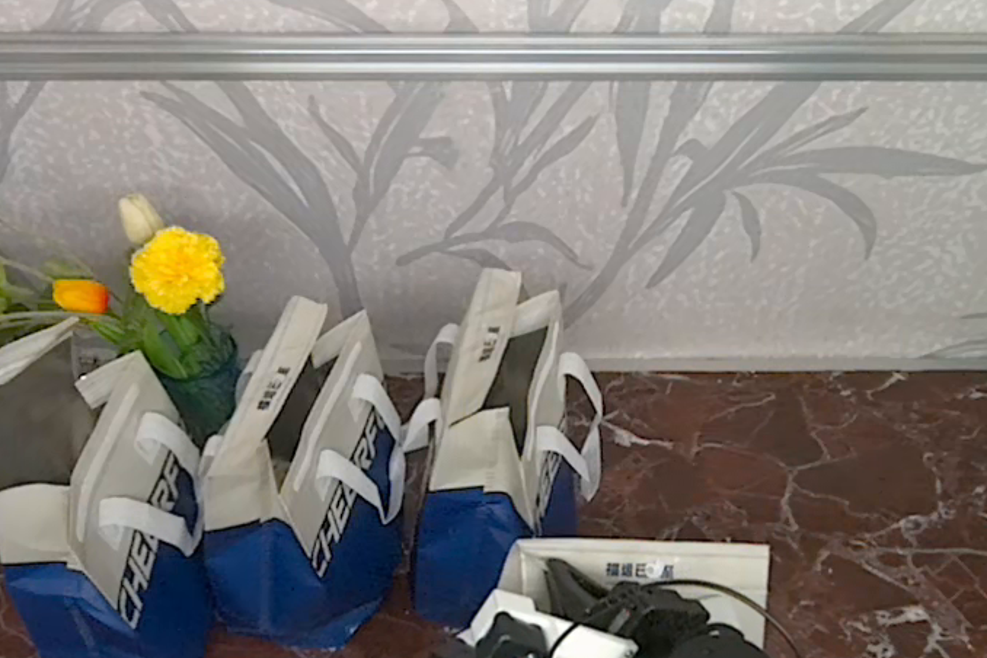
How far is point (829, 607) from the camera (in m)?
1.032
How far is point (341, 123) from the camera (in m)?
1.041
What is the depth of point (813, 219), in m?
1.133
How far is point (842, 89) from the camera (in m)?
1.018
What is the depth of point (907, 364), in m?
1.260
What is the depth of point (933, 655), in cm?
100.0
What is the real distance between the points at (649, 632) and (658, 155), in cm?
60.1
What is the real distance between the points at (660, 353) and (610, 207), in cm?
21.4
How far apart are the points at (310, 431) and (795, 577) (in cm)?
51.4
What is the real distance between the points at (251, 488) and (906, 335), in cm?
81.3
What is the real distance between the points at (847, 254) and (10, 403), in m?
0.855
